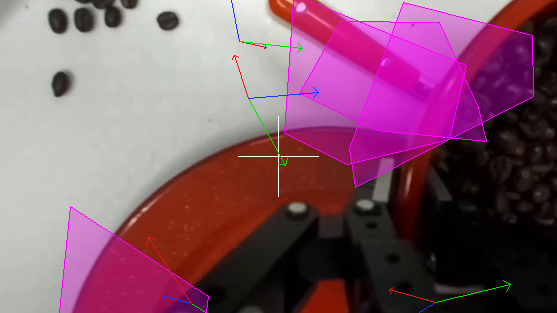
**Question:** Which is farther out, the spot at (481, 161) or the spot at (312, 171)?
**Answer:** spot at (312, 171)

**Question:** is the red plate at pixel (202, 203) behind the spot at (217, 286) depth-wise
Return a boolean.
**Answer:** True

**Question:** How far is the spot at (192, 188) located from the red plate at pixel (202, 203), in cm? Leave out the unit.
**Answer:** 1.0

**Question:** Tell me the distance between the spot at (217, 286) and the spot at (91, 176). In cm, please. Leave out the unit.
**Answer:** 15.7

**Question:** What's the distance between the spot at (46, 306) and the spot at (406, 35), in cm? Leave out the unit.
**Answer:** 23.3

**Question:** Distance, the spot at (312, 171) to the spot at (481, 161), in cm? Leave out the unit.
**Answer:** 7.9

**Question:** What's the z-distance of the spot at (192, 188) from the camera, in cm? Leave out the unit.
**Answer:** 21.0

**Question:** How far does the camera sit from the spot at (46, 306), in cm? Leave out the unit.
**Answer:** 24.0

